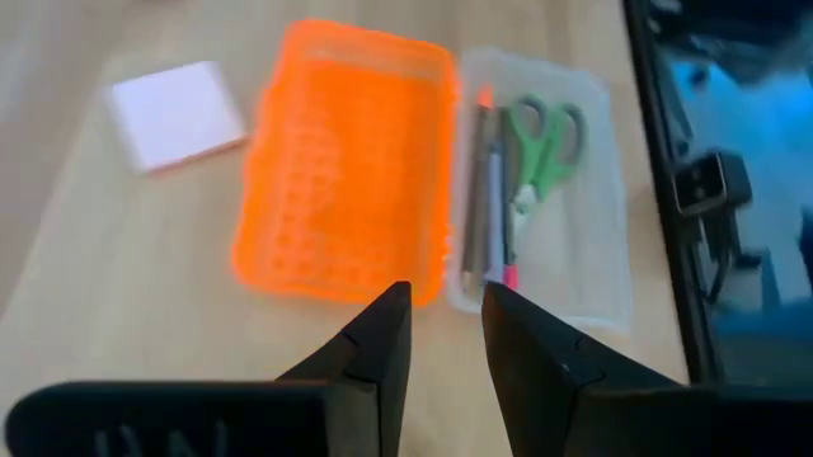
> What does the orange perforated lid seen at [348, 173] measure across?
It measures about 6.1 in.
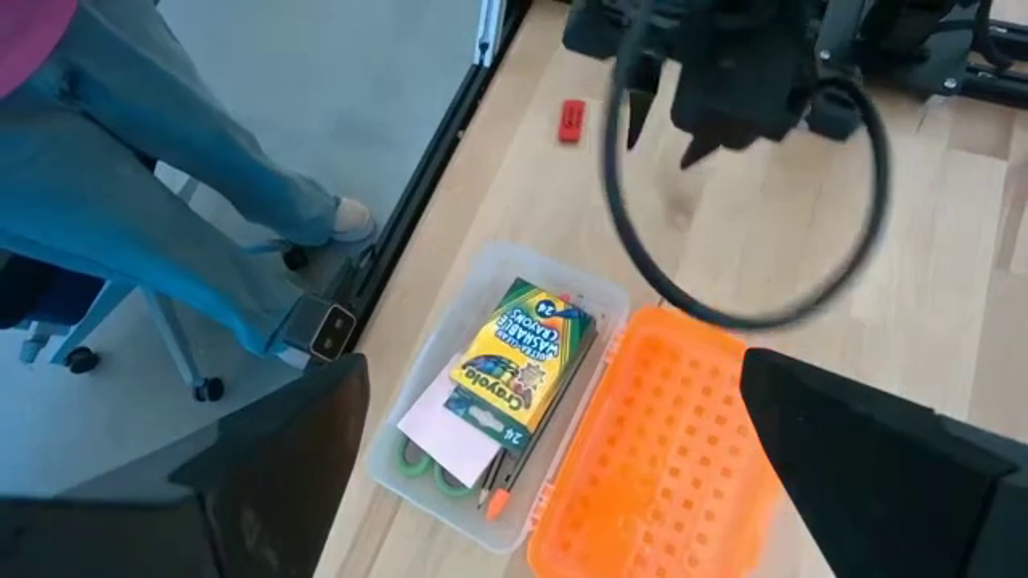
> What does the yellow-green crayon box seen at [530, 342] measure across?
It measures about 2.9 in.
